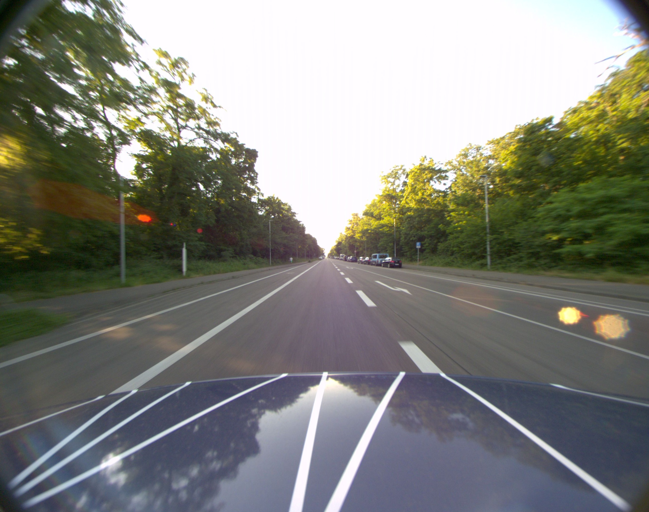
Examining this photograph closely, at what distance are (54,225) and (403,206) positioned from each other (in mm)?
45003

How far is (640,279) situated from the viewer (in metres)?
10.7

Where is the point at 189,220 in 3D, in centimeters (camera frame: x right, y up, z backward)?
(-2000, 561, -3341)

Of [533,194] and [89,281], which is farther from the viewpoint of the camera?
[533,194]

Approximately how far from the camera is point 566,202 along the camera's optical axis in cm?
1619

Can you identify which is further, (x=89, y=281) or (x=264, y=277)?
(x=264, y=277)

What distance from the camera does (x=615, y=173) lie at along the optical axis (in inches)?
703

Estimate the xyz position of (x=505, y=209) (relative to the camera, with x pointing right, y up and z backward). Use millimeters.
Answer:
(17598, 4800, -22359)

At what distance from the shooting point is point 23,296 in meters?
9.77

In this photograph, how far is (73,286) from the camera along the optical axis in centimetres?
1194

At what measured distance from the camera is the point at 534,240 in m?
16.4

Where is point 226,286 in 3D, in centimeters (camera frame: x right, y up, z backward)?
(-647, -181, -1480)

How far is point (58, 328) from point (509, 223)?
26.4m

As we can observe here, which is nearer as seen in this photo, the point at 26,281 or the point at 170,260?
the point at 26,281

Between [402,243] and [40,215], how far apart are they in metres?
45.8

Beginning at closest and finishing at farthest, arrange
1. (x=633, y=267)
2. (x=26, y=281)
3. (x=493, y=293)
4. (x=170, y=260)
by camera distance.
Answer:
(x=493, y=293) → (x=26, y=281) → (x=633, y=267) → (x=170, y=260)

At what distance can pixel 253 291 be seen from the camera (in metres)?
11.6

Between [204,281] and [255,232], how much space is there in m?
25.6

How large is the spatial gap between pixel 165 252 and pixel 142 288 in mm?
11525

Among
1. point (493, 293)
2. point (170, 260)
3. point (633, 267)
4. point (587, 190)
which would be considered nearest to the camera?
point (493, 293)

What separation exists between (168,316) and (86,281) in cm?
1022

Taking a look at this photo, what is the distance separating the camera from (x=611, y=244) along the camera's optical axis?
12.3 metres

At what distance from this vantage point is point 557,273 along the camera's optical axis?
14568 millimetres
